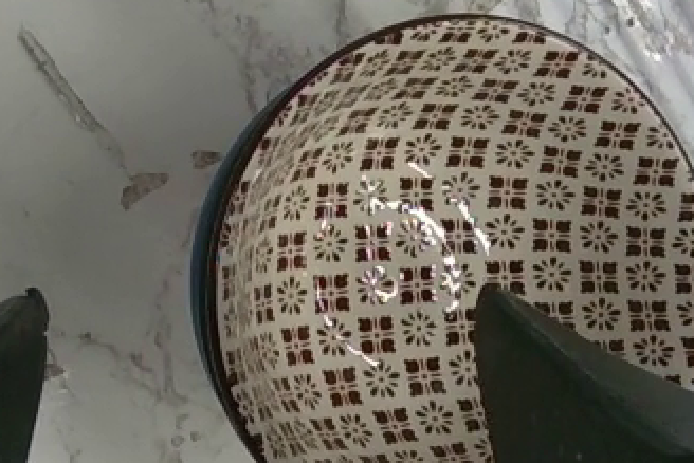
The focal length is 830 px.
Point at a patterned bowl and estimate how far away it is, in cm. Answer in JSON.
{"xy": [460, 153], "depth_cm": 21.6}
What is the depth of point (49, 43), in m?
0.24
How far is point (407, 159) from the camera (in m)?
0.22
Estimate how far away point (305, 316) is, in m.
0.21
